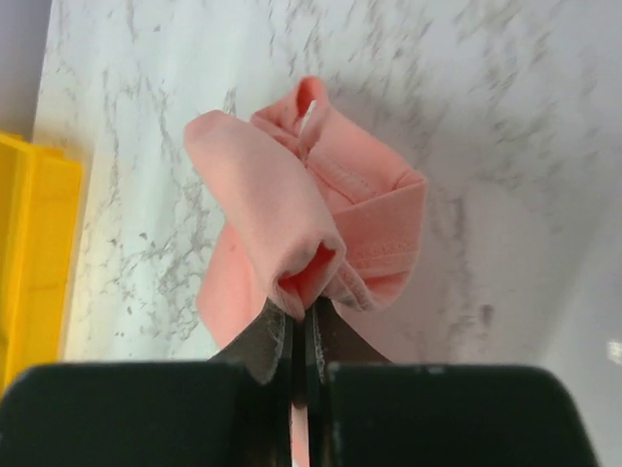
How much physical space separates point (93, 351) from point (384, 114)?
0.464 metres

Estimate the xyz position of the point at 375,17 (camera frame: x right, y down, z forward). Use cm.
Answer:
(4.6, -15.4, 27.8)

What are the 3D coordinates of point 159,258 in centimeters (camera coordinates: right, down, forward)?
(-16.3, 2.6, 41.8)

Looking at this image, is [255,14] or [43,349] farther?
[43,349]

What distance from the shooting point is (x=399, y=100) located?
0.268 meters

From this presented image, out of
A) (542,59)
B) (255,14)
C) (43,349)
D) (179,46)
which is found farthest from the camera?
(43,349)

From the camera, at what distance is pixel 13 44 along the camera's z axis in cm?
59.9

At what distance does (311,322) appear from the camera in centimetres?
10.2

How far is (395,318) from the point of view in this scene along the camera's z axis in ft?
0.876

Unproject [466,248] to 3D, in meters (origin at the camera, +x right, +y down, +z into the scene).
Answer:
(0.096, 0.009, 0.242)

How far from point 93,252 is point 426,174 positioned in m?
0.435

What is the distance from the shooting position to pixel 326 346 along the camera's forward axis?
0.085 m

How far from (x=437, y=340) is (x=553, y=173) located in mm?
120

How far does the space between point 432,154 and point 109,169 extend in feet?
1.305

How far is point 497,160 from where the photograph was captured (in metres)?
0.232

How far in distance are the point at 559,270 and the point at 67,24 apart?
66.8 centimetres

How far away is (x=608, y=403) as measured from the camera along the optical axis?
201 mm

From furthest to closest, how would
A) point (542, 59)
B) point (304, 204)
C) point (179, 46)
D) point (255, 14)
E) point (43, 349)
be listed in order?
point (43, 349), point (179, 46), point (255, 14), point (542, 59), point (304, 204)

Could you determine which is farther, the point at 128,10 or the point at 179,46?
the point at 128,10

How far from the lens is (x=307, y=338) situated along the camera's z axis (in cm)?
9.4

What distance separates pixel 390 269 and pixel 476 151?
0.418ft

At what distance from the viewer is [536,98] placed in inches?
8.71

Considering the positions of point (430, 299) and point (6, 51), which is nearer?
point (430, 299)
